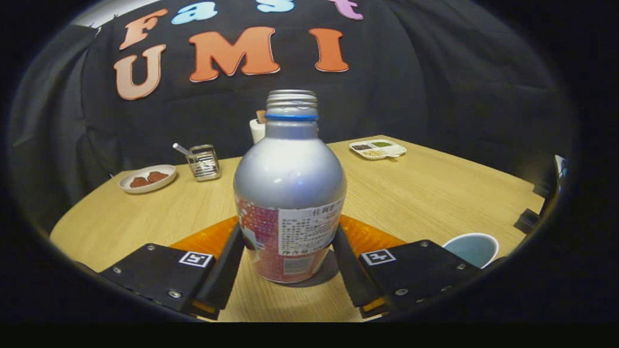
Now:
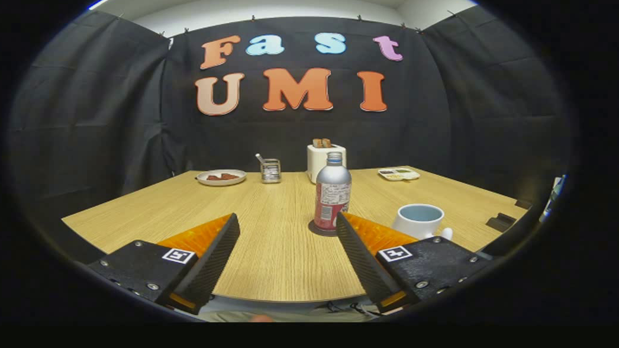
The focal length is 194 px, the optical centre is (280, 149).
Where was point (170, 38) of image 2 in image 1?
[98, 28]
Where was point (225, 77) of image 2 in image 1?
[145, 52]
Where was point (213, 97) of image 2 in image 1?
[132, 77]
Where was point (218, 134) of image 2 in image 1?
[143, 122]
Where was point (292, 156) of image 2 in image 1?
[232, 138]
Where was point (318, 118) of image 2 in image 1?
[261, 85]
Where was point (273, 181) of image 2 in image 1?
[210, 178]
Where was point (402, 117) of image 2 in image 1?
[368, 78]
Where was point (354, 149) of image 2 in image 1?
hidden
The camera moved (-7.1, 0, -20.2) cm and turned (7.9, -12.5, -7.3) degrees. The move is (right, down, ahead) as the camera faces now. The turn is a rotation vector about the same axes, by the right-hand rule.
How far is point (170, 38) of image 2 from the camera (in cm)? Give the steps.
In image 1: (98, 28)
Lens distortion: too large to triangulate
Depth by eye ≈ 93.1 cm
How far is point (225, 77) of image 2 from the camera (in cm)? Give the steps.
In image 1: (145, 52)
Lens distortion: too large to triangulate
Depth by eye ≈ 92.6 cm
